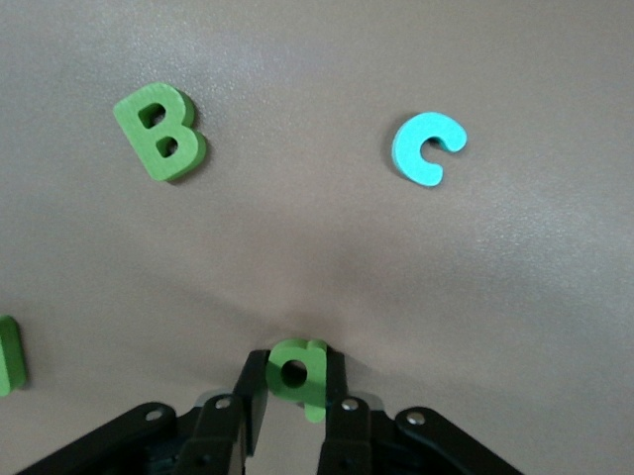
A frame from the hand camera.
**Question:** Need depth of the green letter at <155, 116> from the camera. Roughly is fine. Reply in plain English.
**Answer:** Roughly 14 cm.

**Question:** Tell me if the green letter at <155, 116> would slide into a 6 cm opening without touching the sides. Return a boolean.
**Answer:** true

